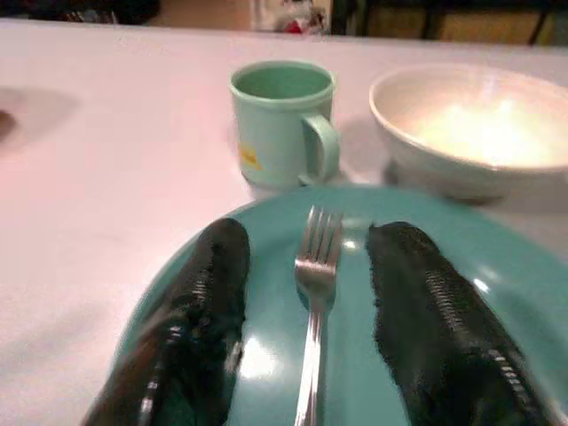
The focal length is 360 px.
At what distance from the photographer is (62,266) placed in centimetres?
22.5

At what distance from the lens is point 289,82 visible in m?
0.276

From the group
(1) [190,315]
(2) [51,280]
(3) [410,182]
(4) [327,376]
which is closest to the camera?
(1) [190,315]

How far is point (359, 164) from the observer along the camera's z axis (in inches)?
11.70

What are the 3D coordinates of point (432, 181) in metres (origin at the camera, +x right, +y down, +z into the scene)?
(0.093, -0.017, 0.224)

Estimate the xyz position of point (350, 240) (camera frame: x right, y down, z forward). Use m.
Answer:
(0.039, 0.019, 0.213)

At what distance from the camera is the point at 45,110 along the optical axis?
381 mm

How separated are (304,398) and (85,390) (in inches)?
4.11

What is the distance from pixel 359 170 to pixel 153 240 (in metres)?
0.166

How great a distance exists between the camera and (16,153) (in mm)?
322

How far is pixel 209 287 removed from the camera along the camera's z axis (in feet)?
0.228

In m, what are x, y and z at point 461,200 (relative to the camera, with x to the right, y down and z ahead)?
(0.119, -0.005, 0.241)

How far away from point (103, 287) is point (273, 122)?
145mm

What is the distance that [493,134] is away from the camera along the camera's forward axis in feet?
0.921

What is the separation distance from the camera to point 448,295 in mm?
65

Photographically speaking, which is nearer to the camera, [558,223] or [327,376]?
[327,376]

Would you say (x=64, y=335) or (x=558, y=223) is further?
(x=558, y=223)

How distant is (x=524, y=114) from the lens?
26.9cm

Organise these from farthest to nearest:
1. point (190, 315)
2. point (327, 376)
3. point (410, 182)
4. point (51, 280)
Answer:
point (410, 182)
point (51, 280)
point (327, 376)
point (190, 315)

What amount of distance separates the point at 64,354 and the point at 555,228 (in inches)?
12.16

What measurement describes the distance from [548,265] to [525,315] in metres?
0.030

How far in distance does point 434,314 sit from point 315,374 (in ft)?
0.378

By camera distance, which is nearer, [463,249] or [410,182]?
[463,249]
